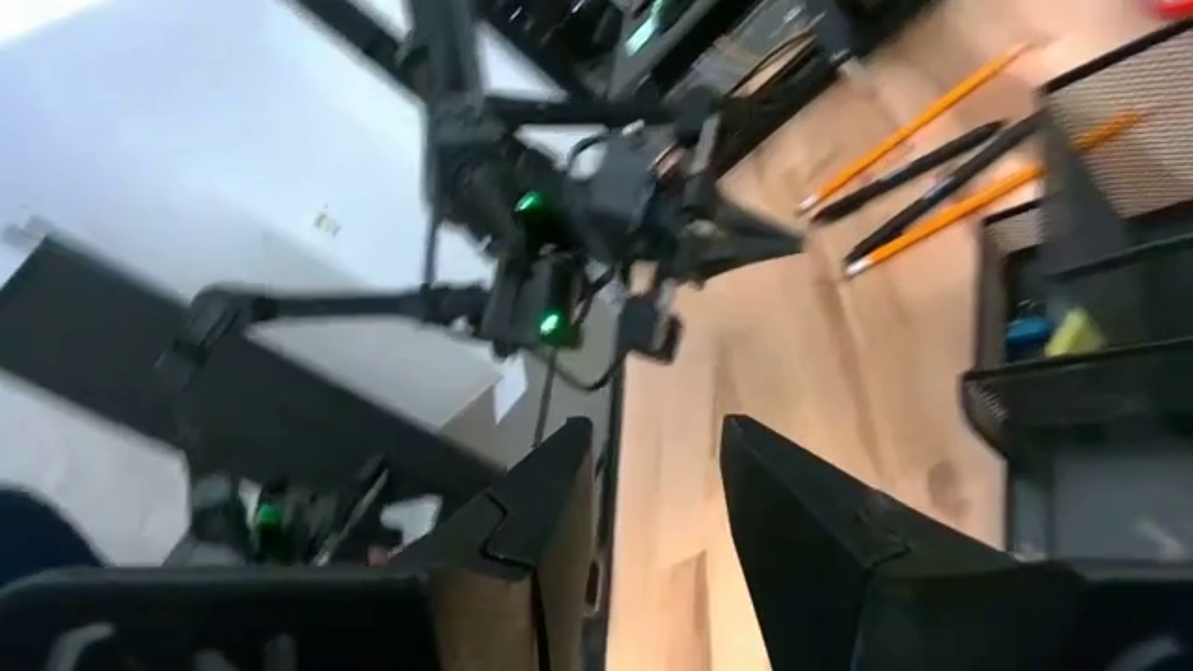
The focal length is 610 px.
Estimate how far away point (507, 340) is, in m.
0.437
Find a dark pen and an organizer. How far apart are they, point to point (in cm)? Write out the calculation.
Dark pen: pixel (972, 140), depth ~ 40.1 cm
Organizer: pixel (1138, 261), depth ~ 19.0 cm
Difference across the image ~ 13.1 cm
Depth difference = 40.1 - 19.0 = 21.1 cm
Straight-line distance = sqrt(difference across the image**2 + depth difference**2) = sqrt(13.1**2 + 21.1**2) = 24.8 cm
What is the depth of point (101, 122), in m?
2.384
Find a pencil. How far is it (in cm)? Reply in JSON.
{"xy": [1108, 131], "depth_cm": 26.6}
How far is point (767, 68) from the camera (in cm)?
70.6
